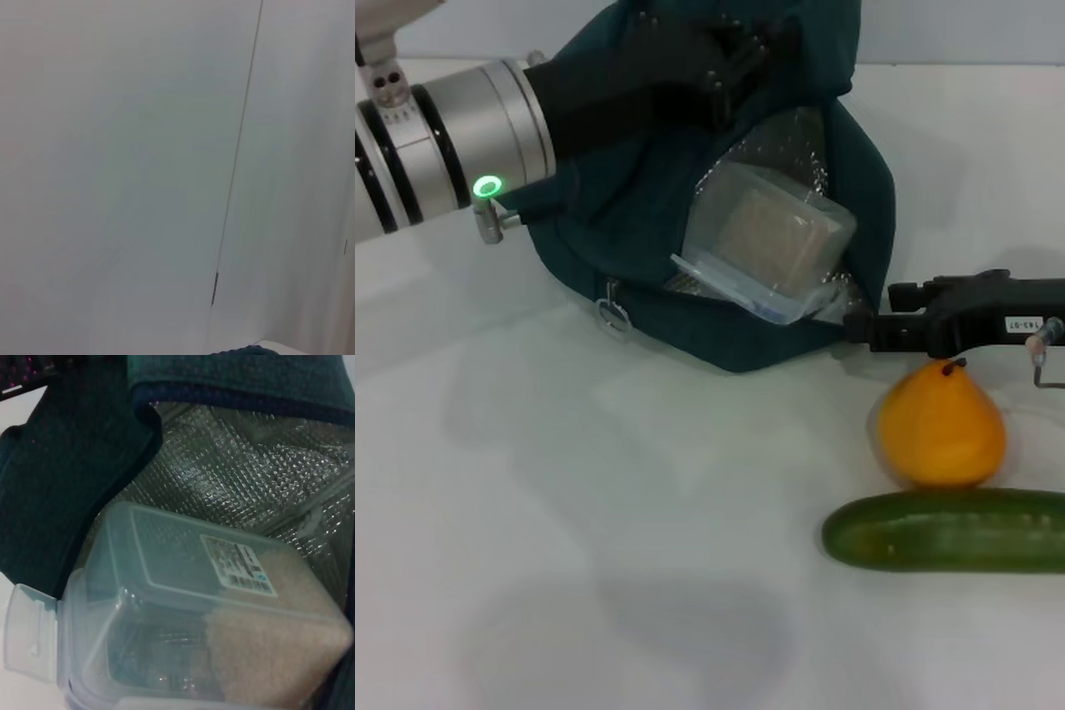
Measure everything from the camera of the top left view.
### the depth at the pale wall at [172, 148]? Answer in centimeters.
44.8

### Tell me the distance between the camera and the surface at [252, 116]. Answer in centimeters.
59.4

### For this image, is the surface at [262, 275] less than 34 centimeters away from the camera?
No.

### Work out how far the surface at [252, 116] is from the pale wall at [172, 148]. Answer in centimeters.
18.6

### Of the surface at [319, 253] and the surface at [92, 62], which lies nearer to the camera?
surface at [92, 62]

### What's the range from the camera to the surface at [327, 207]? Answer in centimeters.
100.5

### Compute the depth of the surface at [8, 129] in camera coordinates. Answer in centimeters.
28.9

